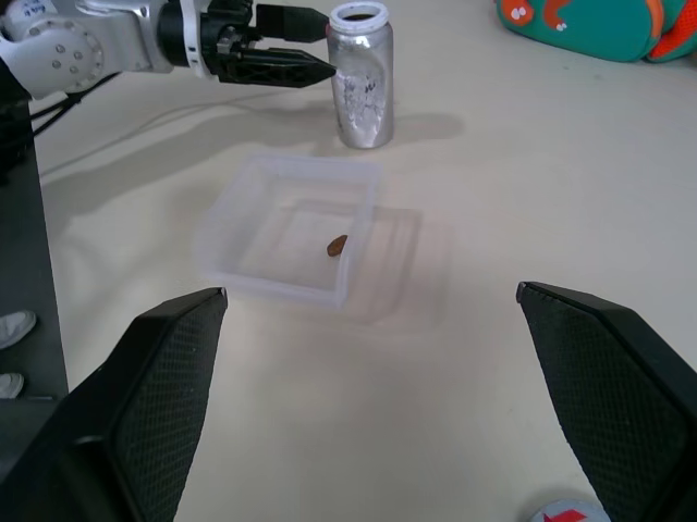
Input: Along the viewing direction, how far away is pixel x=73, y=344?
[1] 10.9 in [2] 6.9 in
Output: [1] 10.9 in
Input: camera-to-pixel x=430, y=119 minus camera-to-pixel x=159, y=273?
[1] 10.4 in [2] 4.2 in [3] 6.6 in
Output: [2] 4.2 in
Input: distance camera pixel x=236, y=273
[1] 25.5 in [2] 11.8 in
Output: [2] 11.8 in
